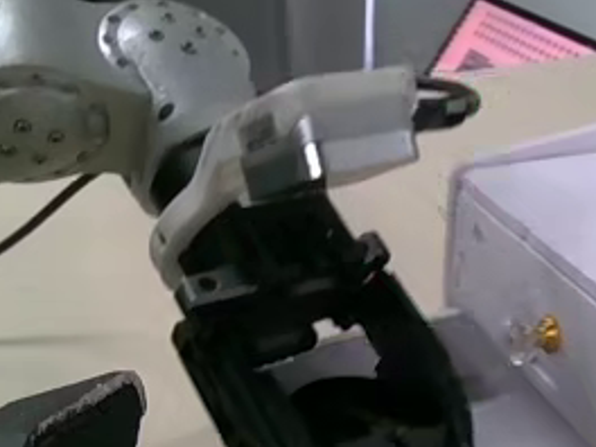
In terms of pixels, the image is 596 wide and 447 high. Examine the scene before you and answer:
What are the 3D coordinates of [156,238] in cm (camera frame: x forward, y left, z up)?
(28.9, 4.5, -0.5)

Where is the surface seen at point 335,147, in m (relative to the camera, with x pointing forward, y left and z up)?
(0.233, -0.010, 0.019)

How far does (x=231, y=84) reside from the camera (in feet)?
1.025

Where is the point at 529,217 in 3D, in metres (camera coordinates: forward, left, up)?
(0.306, -0.080, 0.002)

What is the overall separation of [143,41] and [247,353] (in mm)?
113

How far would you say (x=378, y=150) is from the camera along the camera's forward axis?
0.238 meters

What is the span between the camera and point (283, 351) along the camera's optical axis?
292mm

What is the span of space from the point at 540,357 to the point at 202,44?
0.160m

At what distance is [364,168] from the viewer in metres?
0.238

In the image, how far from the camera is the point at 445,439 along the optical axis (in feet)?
0.954

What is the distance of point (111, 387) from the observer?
0.305ft

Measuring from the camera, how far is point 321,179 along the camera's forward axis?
0.233 meters

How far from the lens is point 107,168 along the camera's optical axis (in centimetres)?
32.6

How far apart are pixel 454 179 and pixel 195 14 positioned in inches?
4.43

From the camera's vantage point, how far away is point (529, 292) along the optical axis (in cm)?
30.3
